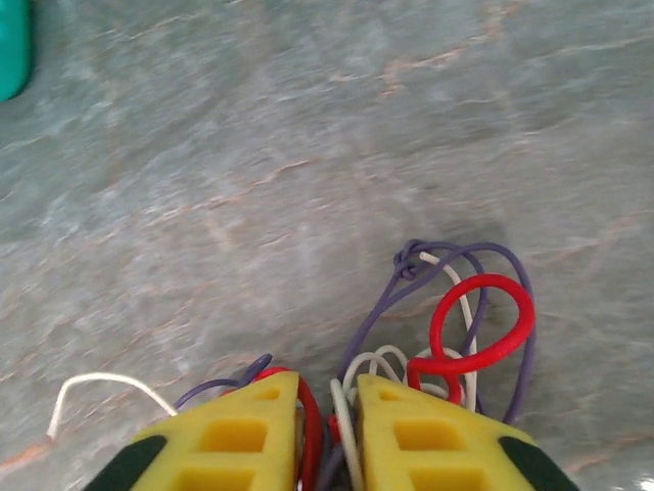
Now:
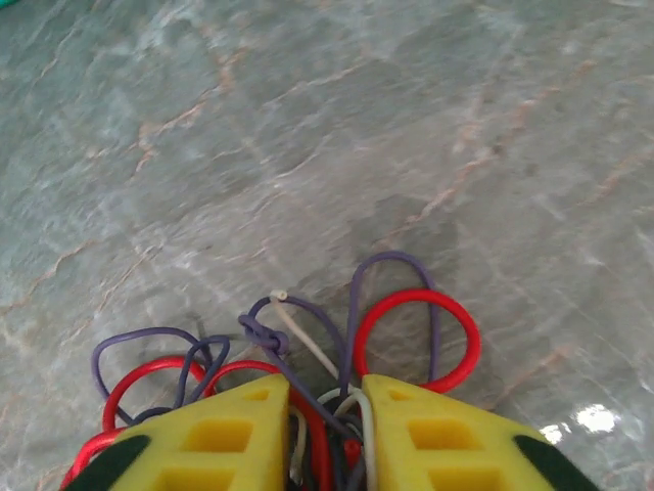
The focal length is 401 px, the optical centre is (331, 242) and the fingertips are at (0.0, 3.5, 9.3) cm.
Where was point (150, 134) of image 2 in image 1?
[399, 69]
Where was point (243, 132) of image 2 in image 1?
[497, 84]
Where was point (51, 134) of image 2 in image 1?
[299, 53]
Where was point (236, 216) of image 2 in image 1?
[470, 163]
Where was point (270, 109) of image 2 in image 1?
[531, 67]
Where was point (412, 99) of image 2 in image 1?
out of view
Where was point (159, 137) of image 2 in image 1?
[408, 74]
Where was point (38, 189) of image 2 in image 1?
[274, 101]
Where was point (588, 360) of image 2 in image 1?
out of view
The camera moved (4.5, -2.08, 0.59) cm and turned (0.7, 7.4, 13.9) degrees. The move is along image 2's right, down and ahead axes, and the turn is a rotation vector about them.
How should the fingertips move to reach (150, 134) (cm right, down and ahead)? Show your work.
In image 1: (399, 69)
Lens distortion: small
With the camera's turn undone = (399, 69) rotated by (-0.7, -7.4, -13.9) degrees = (305, 71)
Disparity in x = 305 - 150 = 155 px
Pixels from centre = 305 - 331 = -26 px
Depth = (focal length * move right - pixels from centre * move ahead) / disparity = (401 * 4.5 - (-26) * 0.59) / 155 = (1804.5 - (-15.34)) / 155 = 1819.84 / 155 = 11.7 cm
Right of the camera = (x - centre x) * depth / focal length = (150 - 331) * 11.7 / 401 = -5.3 cm
Down from the camera = (y - centre y) * depth / focal length = (134 - 242) * 11.7 / 401 = -3.2 cm
Offset = (right, down, depth) - fingertips = (-5.3, -3.2, 11.7) - (0.0, 3.5, 9.3) = (-5.3, -6.7, 2.4) cm
Is that point where the fingertips would close? no
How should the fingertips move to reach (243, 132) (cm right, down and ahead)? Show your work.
In image 1: (497, 84)
Lens distortion: small
With the camera's turn undone = (497, 84) rotated by (-0.7, -7.4, -13.9) degrees = (399, 68)
Disparity in x = 399 - 243 = 156 px
Pixels from centre = 399 - 331 = 68 px
Depth = (focal length * move right - pixels from centre * move ahead) / disparity = (401 * 4.5 - 68 * 0.59) / 156 = (1804.5 - 40.12) / 156 = 1764.38 / 156 = 11.3 cm
Right of the camera = (x - centre x) * depth / focal length = (243 - 331) * 11.3 / 401 = -2.5 cm
Down from the camera = (y - centre y) * depth / focal length = (132 - 242) * 11.3 / 401 = -3.1 cm
Offset = (right, down, depth) - fingertips = (-2.5, -3.1, 11.3) - (0.0, 3.5, 9.3) = (-2.5, -6.6, 2.0) cm
Is that point where the fingertips would close? no
